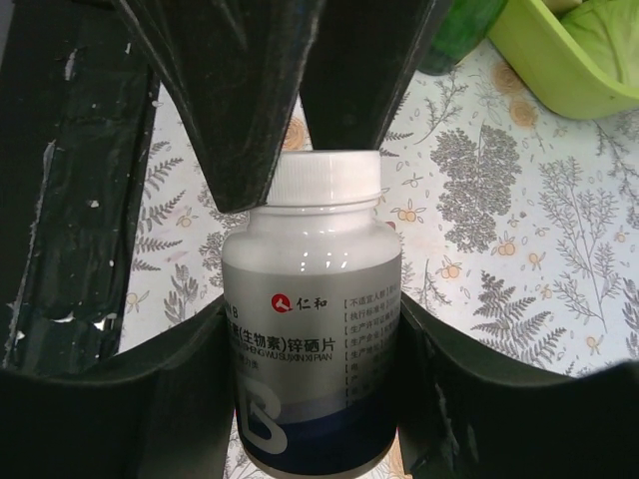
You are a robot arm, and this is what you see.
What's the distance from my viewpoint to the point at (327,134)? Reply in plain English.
12.4 centimetres or so.
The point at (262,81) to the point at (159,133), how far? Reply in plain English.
Looks like 29.7 centimetres.
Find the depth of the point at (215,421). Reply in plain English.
The camera is 10.1 centimetres from the point at (215,421).
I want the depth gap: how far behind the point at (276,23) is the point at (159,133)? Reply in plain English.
About 26.6 centimetres further away.
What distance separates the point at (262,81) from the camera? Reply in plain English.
Around 7.6 centimetres.
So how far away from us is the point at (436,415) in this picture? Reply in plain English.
8.1 centimetres.
